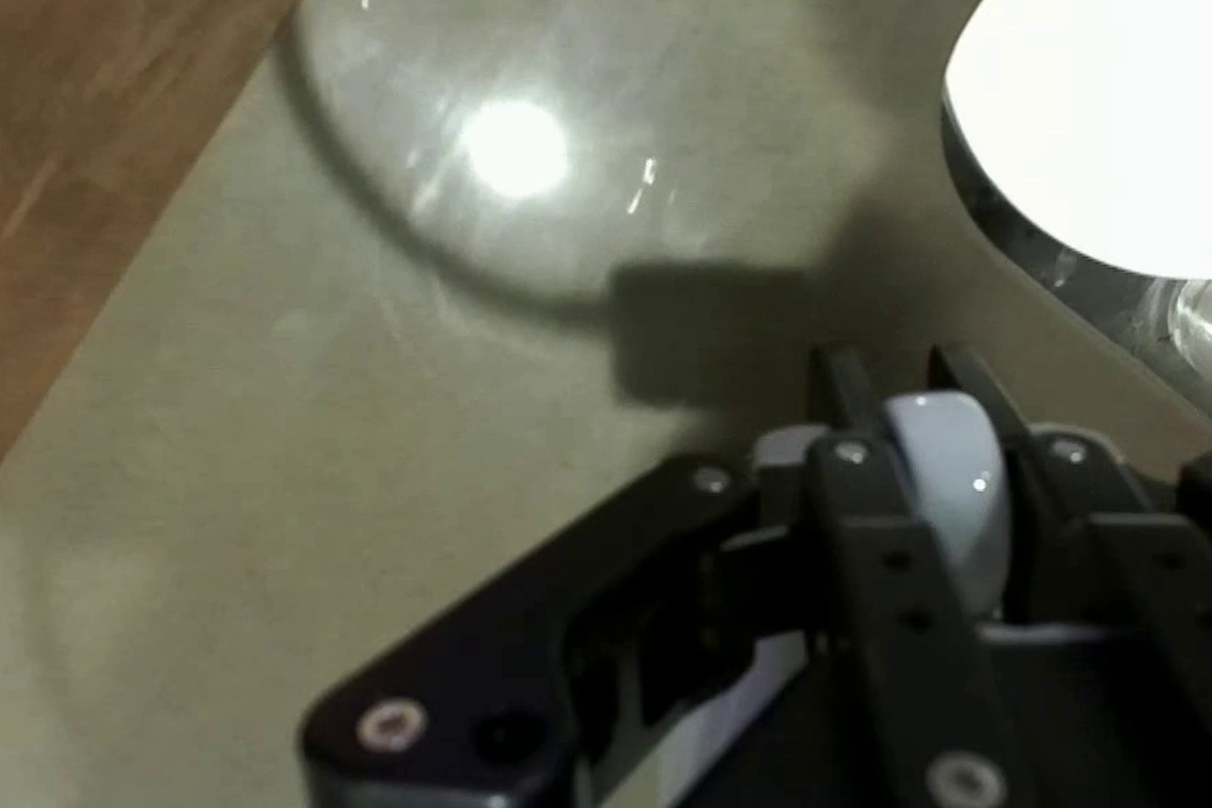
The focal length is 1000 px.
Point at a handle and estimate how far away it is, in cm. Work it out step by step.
Pixel: (957, 474)
Opposite edges: (929, 391), (1001, 602)
Span in the image = √((1001 - 929)² + (602 - 391)²) = 223 px
Real span ≈ 3.0 cm
Depth = focal length · real span / span in the image = 1000 · 3.0 / 223 = 13.5 cm
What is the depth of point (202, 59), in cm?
103.9
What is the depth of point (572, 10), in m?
0.173
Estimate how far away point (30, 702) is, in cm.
20.7
